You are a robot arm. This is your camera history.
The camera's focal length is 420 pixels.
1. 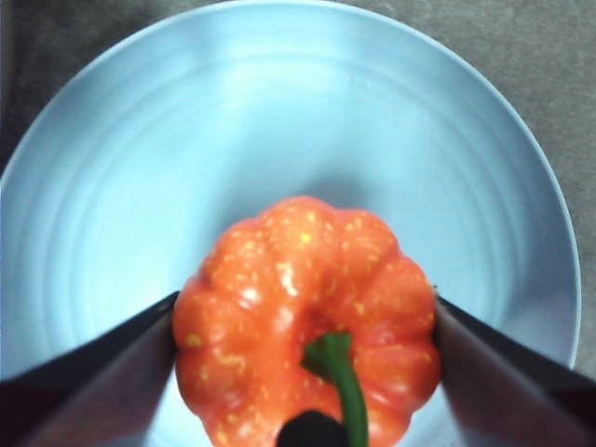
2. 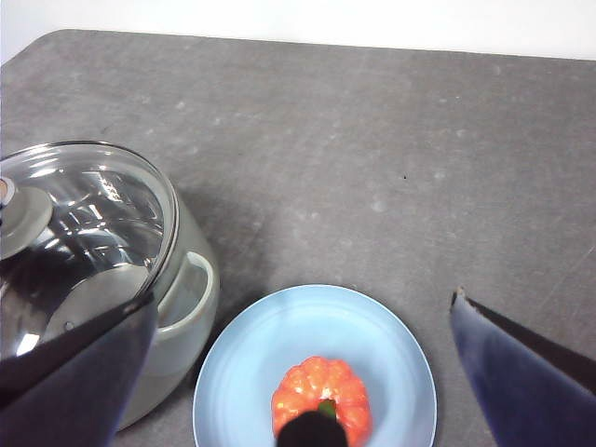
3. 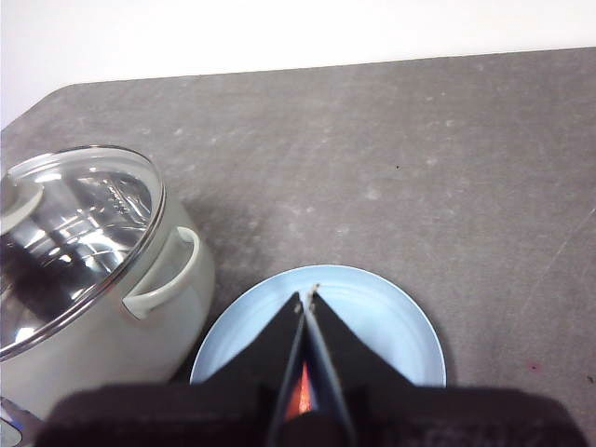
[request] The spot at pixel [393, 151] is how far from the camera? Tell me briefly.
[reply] It's 54.1 cm away.
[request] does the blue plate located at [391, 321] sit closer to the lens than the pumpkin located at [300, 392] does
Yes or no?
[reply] no
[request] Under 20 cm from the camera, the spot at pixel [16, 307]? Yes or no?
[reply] no
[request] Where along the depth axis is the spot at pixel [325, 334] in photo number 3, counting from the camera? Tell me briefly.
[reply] The camera is 10.0 cm from the spot at pixel [325, 334] in photo number 3.
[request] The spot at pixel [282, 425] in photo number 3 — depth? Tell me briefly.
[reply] Close to 8.2 cm.
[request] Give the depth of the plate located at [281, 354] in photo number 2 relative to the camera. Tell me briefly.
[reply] Looks like 39.4 cm.
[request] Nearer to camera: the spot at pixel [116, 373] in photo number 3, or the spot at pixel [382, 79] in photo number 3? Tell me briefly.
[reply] Should be the spot at pixel [116, 373] in photo number 3.
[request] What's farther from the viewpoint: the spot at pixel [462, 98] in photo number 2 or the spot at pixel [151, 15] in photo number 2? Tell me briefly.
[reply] That would be the spot at pixel [151, 15] in photo number 2.
